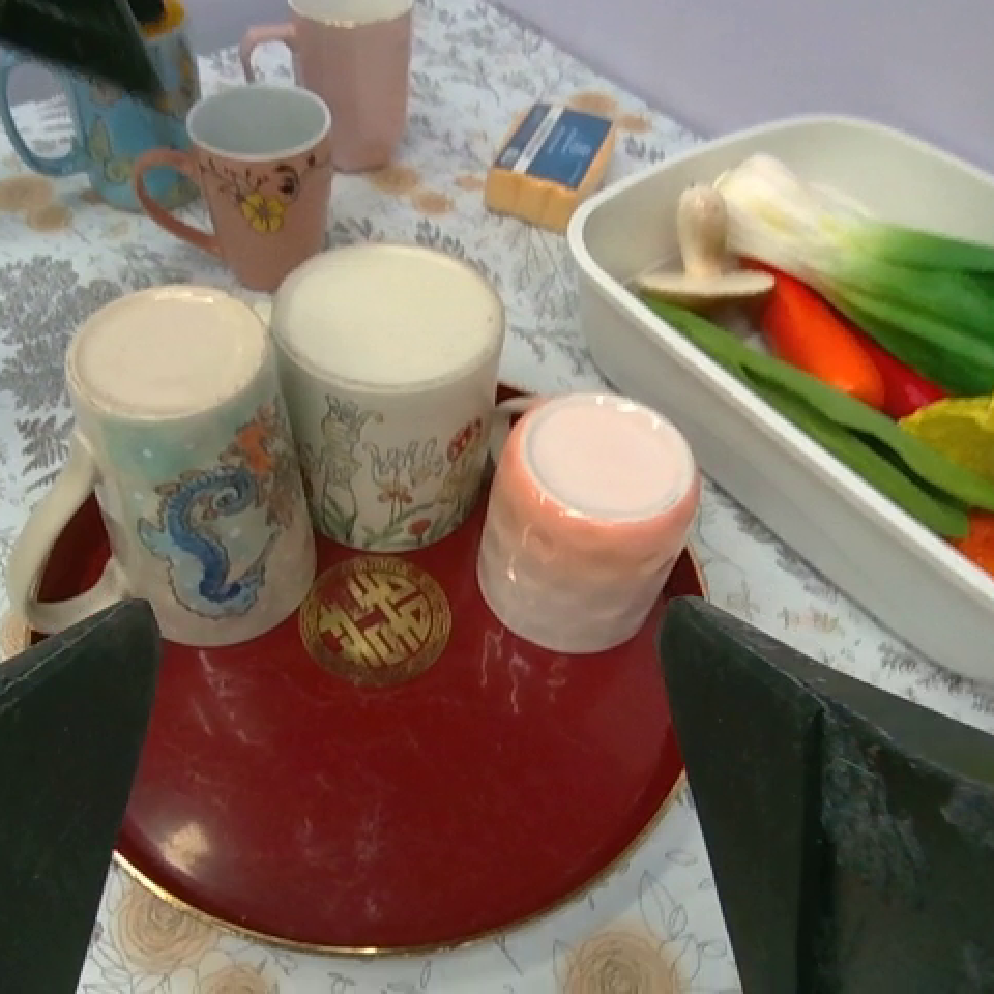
The gripper lines up with the pink mug near <253, 164> by moving to the left.
Going from the pink mug near <253, 164> to the tray near <382, 806> in camera left/right, up/down and forward/back terms: 73 mm to the right, 306 mm down and 114 mm back.
